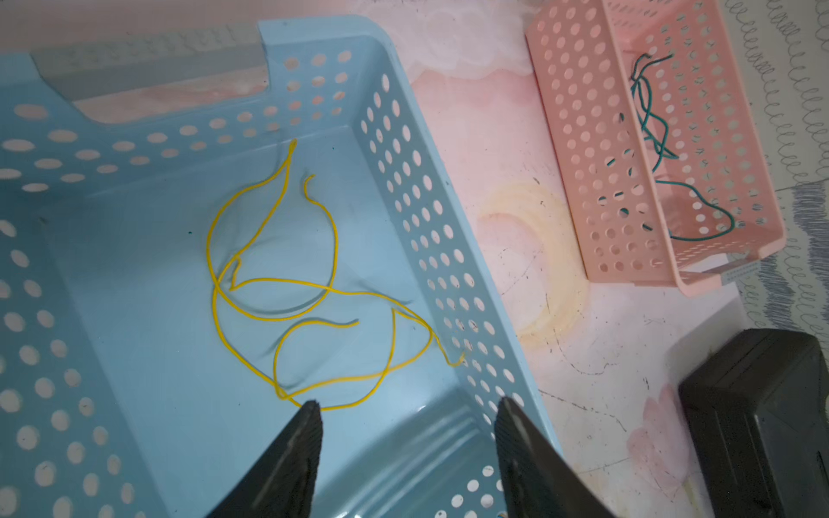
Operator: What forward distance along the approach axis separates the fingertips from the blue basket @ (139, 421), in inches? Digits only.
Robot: 1.7
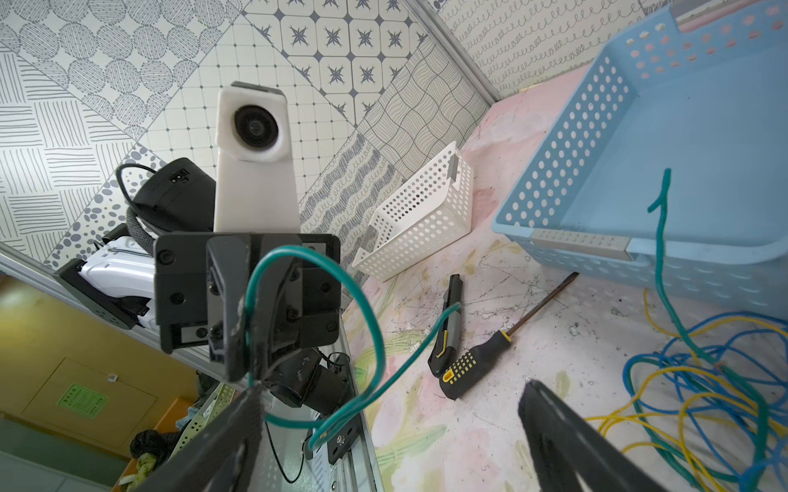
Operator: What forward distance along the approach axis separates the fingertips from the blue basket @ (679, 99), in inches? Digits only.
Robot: 11.4
